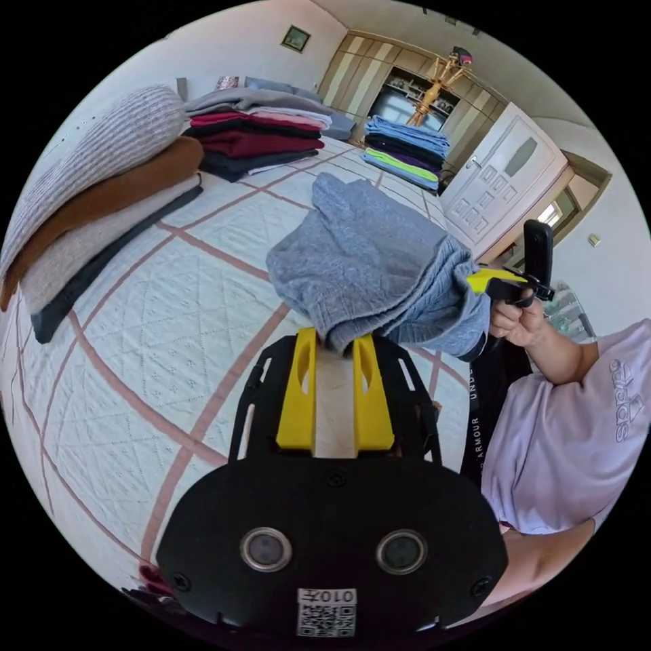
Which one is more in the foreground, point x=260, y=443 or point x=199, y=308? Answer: Point x=260, y=443
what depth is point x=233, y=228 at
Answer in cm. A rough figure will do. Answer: 25 centimetres
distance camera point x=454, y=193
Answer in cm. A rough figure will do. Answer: 170 centimetres
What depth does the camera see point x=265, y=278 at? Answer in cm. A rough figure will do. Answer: 23 centimetres
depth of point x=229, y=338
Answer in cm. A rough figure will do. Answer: 18 centimetres
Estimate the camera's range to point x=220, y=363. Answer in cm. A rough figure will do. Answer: 17 centimetres
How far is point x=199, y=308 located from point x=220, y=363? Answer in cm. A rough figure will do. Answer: 7 centimetres
